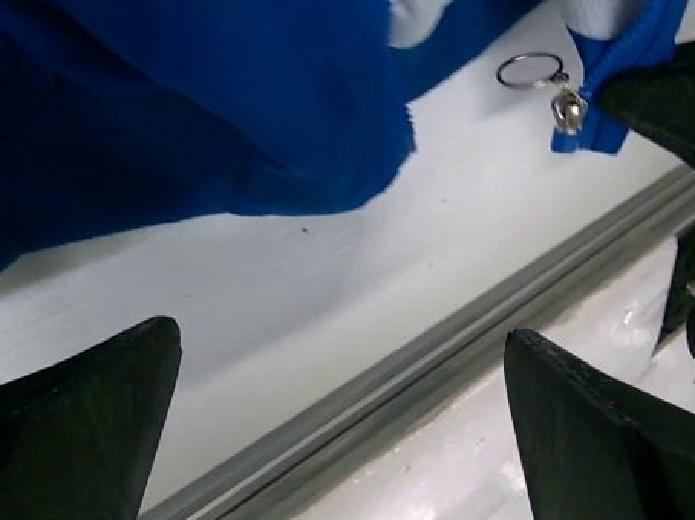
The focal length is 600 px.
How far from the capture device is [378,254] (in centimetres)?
22.7

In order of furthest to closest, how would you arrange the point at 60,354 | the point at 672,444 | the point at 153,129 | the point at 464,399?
1. the point at 464,399
2. the point at 60,354
3. the point at 153,129
4. the point at 672,444

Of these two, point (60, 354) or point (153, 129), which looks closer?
point (153, 129)

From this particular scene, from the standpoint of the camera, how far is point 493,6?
0.196 meters

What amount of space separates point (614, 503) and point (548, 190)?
20.9 cm

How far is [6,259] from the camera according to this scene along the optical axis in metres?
0.137

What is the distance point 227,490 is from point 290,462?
29mm

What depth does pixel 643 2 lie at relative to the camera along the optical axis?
0.485ft

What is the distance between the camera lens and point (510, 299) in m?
0.296

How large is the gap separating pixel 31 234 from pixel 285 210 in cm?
6.5

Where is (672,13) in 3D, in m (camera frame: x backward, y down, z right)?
(-0.150, -0.063, 0.083)

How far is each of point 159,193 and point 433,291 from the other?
0.441 feet

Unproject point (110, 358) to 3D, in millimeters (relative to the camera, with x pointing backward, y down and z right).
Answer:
(-113, 19, -44)

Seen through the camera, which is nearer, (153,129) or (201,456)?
(153,129)

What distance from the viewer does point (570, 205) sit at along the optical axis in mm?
289

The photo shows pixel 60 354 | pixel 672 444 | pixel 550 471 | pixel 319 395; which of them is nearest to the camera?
pixel 672 444

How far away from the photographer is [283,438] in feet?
0.793

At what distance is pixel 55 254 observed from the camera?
0.157m

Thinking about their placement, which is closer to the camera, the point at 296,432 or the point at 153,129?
the point at 153,129

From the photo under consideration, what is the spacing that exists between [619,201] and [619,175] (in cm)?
1.8

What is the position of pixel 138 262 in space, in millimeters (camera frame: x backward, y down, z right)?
(-172, 1, -59)

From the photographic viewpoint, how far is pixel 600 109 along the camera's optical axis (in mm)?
182

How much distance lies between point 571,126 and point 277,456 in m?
0.168
